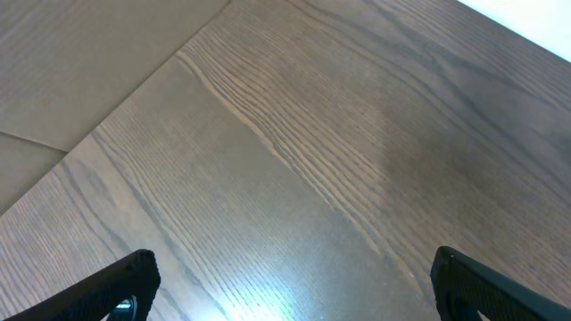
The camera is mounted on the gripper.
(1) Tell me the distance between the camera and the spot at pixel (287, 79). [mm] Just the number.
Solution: 444
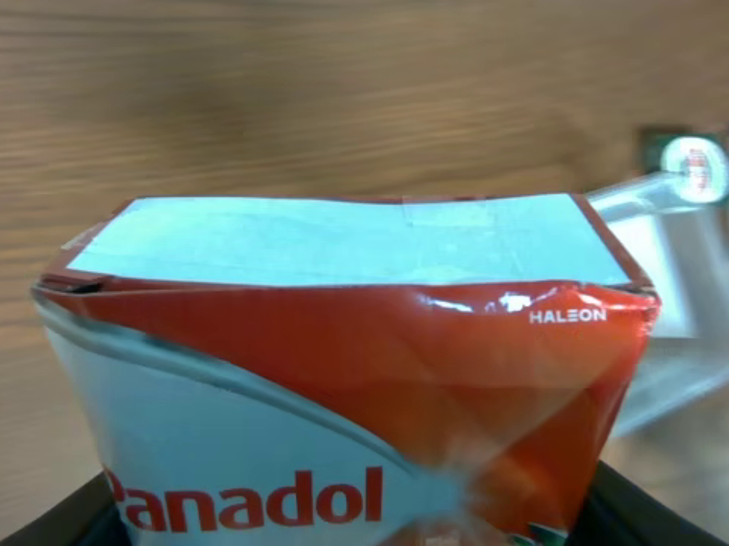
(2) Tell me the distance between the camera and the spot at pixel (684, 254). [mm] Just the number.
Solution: 340
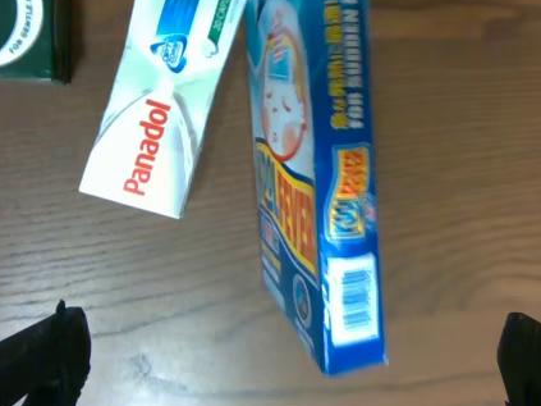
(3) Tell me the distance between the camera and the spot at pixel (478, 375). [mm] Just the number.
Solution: 291
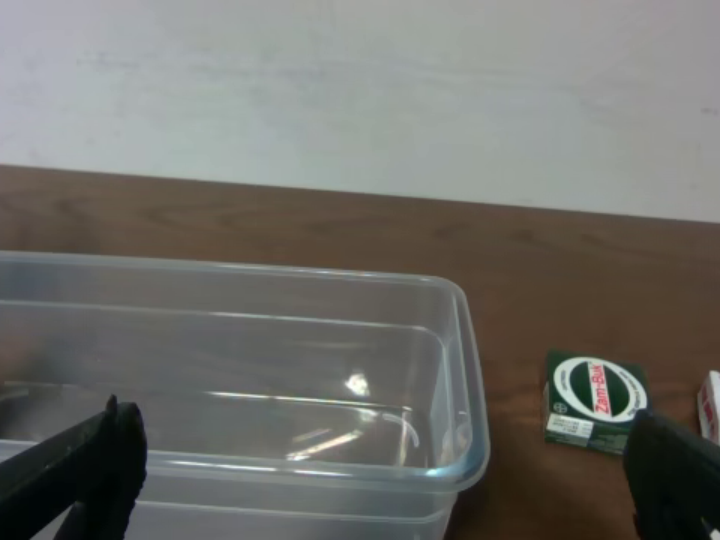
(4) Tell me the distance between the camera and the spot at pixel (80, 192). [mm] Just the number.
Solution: 605
